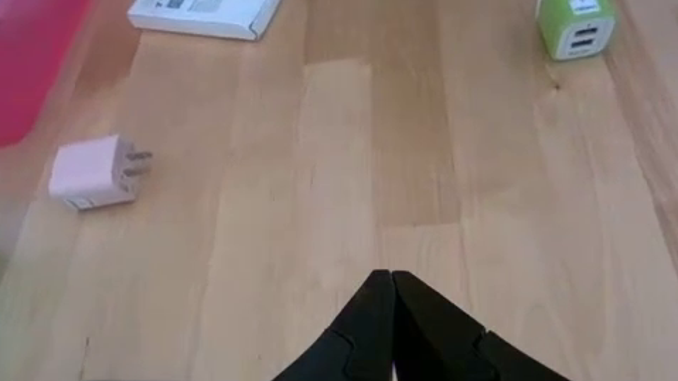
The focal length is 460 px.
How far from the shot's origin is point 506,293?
0.220 metres

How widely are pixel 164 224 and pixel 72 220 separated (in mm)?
68

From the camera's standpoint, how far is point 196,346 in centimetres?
23.3

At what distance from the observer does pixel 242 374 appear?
0.222m

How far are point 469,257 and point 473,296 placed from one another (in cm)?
2.1

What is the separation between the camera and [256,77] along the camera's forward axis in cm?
32.8

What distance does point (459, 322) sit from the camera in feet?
0.248

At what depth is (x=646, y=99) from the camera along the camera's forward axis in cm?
26.1

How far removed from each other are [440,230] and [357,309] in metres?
0.170

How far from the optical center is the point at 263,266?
9.84 inches

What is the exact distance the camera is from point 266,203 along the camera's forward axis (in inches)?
10.68

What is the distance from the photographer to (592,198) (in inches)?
9.32

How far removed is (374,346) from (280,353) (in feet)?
0.561

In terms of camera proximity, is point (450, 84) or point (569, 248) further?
point (450, 84)

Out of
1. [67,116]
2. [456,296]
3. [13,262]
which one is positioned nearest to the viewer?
[456,296]

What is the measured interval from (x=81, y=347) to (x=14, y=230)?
0.108 metres

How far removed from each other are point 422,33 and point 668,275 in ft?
0.676

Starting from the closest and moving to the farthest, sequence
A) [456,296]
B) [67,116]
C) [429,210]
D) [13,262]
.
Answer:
[456,296] → [429,210] → [13,262] → [67,116]

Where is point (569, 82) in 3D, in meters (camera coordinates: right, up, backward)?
(0.138, 0.064, -0.277)

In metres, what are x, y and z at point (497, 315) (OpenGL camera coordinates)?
(0.075, -0.059, -0.215)

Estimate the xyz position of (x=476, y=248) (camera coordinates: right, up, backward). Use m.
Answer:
(0.070, -0.030, -0.234)

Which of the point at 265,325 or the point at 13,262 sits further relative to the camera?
the point at 13,262
